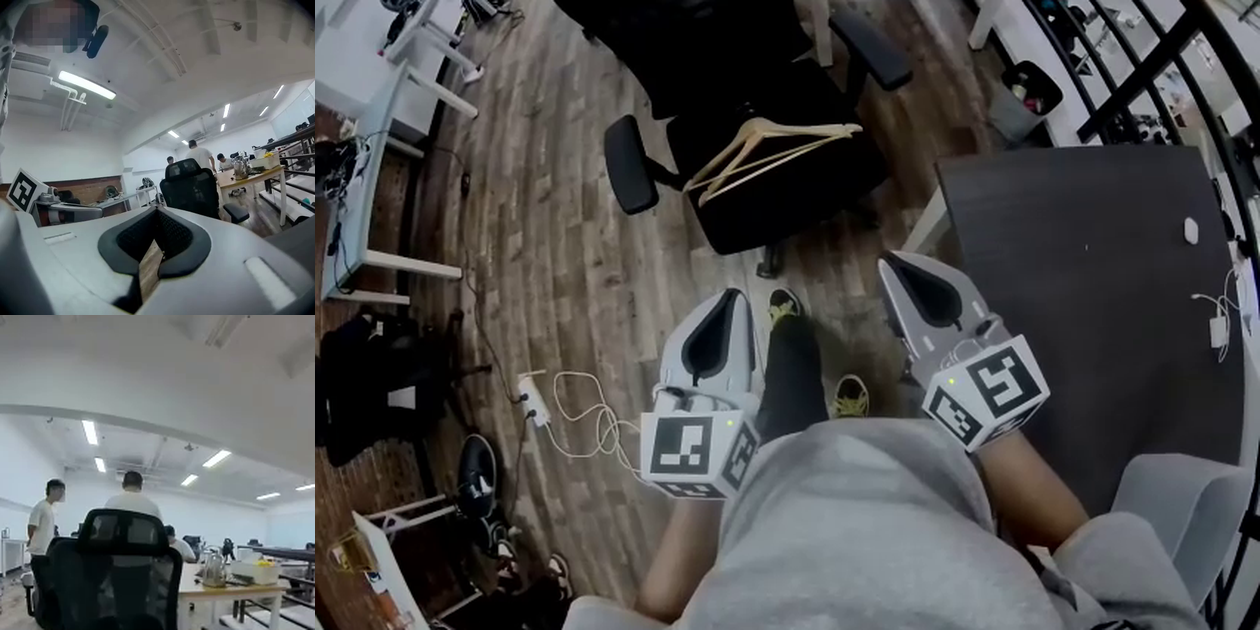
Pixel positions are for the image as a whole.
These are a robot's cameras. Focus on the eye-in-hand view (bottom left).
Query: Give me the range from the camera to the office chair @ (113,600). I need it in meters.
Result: 0.7 m
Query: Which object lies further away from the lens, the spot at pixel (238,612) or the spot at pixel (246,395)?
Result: The spot at pixel (246,395)
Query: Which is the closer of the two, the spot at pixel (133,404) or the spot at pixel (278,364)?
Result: The spot at pixel (133,404)
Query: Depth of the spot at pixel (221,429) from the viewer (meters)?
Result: 2.4 m
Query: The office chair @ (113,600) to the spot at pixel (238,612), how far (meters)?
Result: 2.0 m
